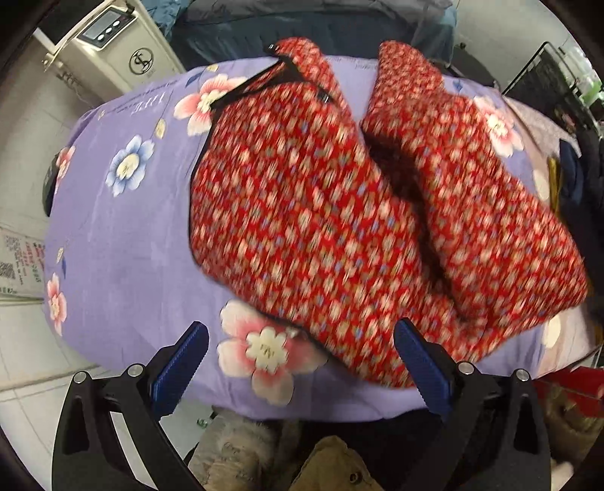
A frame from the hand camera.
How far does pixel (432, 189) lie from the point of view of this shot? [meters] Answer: 0.172
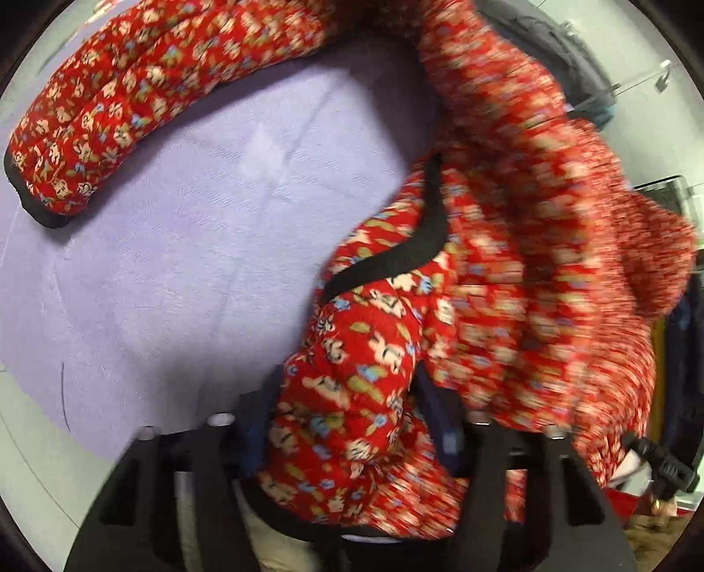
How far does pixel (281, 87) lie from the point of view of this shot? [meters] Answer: 0.151
